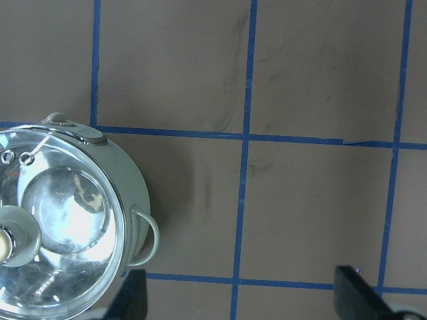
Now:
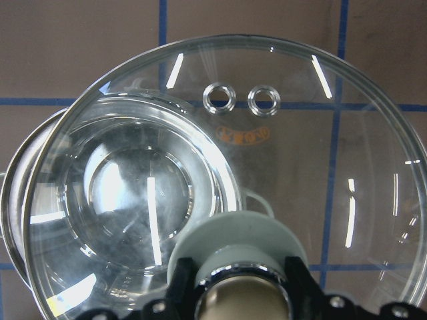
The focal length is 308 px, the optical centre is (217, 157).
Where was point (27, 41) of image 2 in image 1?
out of view
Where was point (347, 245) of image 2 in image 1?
hidden
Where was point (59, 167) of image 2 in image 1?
out of view
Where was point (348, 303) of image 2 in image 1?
on the gripper
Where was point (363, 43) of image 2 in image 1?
[269, 83]
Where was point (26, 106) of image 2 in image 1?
out of view
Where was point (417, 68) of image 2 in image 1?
[317, 106]
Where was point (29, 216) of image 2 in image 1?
out of view
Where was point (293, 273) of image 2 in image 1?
on the gripper
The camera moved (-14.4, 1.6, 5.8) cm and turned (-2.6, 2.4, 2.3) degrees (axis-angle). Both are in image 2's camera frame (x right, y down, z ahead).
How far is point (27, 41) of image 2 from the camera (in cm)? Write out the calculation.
Same point in image 1: out of view, so can't triangulate
Depth ≈ 40.4 cm
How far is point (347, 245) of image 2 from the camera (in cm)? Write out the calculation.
Same point in image 1: hidden, so can't triangulate
Depth ≈ 45.5 cm
